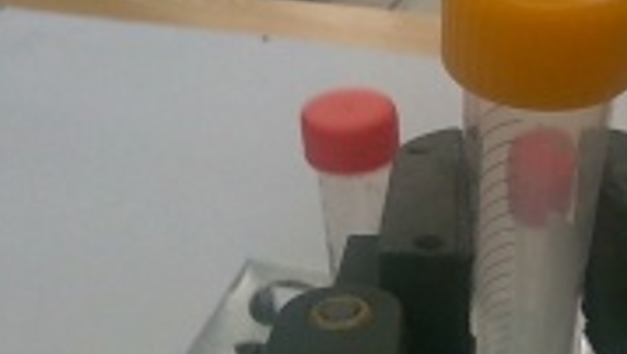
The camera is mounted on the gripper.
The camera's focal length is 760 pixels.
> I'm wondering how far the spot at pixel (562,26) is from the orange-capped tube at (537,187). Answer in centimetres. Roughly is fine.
About 2 cm
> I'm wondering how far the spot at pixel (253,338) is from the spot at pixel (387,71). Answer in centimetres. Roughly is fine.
About 28 cm
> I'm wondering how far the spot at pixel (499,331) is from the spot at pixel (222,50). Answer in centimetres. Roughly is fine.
About 42 cm
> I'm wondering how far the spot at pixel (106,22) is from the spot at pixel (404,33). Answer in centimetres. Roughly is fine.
About 20 cm
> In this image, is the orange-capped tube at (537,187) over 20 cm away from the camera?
No
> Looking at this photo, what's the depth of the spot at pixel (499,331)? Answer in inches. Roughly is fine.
About 4 in
